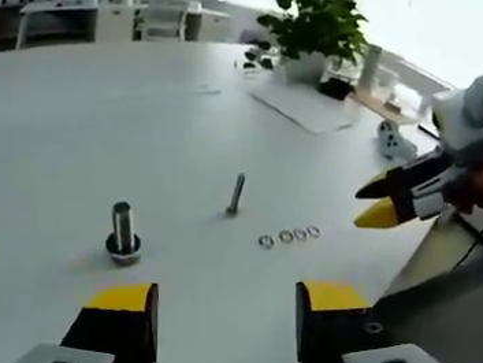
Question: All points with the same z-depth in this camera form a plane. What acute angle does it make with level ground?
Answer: 55°

